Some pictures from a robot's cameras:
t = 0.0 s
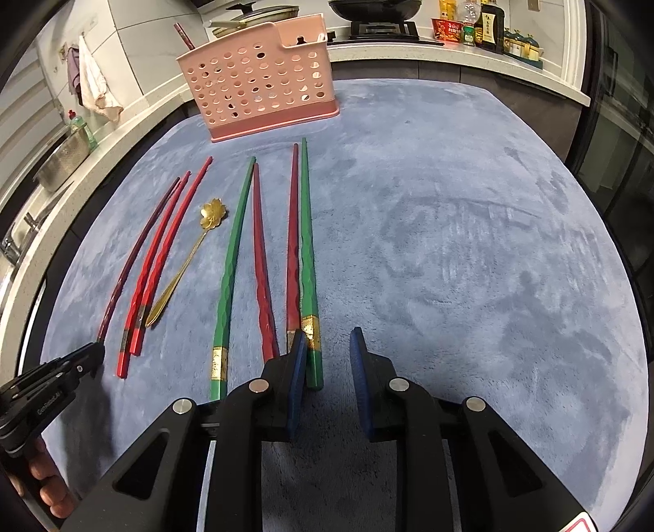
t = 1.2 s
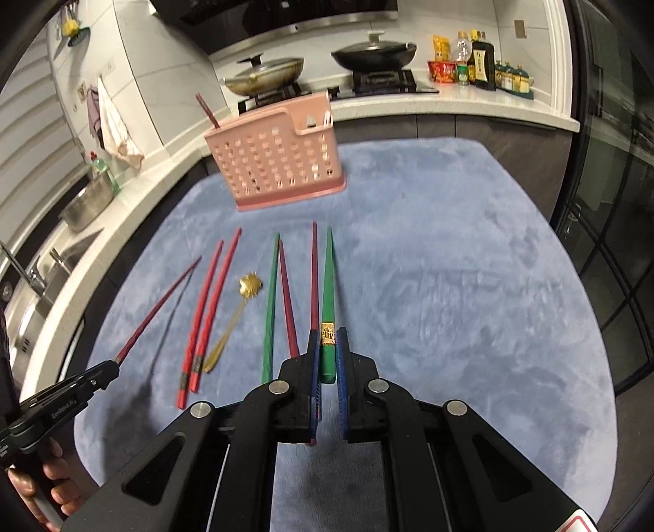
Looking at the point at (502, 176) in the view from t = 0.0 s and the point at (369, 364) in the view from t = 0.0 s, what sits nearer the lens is the point at (369, 364) in the view from t = 0.0 s.
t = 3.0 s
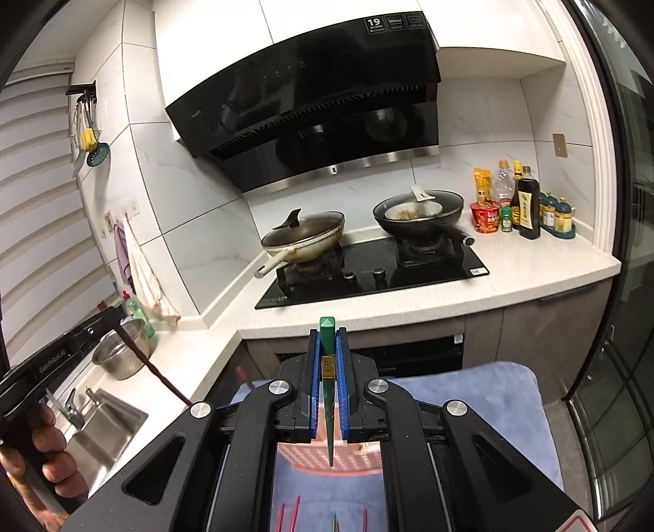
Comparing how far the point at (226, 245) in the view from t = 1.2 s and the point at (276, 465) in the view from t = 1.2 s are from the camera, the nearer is the point at (276, 465) in the view from t = 1.2 s.
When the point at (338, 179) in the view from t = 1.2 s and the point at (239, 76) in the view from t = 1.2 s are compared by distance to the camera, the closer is the point at (338, 179) in the view from t = 1.2 s.
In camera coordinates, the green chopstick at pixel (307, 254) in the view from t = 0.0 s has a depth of 16.4 centimetres.
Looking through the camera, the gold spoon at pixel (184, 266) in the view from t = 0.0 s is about 18.1 centimetres away.
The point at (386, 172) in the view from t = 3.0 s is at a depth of 101.8 centimetres.
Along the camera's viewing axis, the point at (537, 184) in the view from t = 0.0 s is 17.1 centimetres out.
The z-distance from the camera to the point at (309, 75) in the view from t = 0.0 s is 23.1 centimetres.
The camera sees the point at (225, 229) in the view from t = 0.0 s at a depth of 19.4 centimetres.
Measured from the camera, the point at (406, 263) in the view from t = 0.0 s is 15.0 centimetres away.
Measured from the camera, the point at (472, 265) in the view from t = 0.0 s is 14.1 centimetres away.
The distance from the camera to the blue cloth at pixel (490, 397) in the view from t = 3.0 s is 37.4 centimetres.
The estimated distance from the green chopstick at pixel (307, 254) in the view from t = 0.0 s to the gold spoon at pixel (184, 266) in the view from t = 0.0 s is 10.4 centimetres.
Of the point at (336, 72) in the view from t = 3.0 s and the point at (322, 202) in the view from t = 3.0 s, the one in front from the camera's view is the point at (336, 72) in the view from t = 3.0 s.
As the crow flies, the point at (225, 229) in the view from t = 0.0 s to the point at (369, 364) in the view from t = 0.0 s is 16.0 centimetres.
